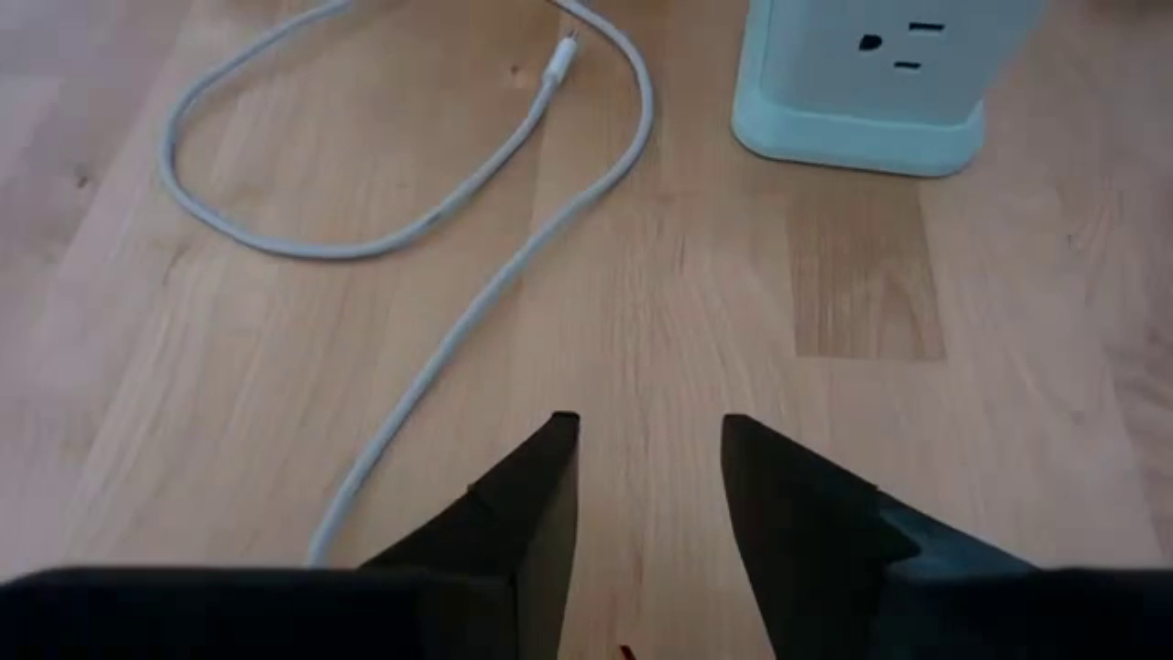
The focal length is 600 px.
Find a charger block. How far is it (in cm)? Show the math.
Location: (862, 76)
Opposite edges: (735, 88), (986, 88)
Span in pixels = 986 - 735 = 251 px
Real span: about 7.8 cm
Depth = focal length * real span / span in pixels = 600 * 7.8 / 251 = 18.6 cm
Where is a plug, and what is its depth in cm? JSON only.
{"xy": [563, 57], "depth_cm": 23.3}
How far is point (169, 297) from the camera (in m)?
0.207
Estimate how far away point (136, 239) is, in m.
0.219
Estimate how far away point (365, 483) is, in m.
0.174
